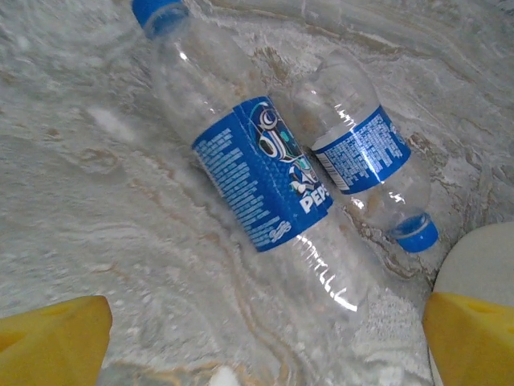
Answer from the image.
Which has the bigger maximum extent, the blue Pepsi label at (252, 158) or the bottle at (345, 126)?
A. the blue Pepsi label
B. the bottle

B

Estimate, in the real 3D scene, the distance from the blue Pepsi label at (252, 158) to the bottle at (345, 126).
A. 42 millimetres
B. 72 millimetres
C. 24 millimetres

B

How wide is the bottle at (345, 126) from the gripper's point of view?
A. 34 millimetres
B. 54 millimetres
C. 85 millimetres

B

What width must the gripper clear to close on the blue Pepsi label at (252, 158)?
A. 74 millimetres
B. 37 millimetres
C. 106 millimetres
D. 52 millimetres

D

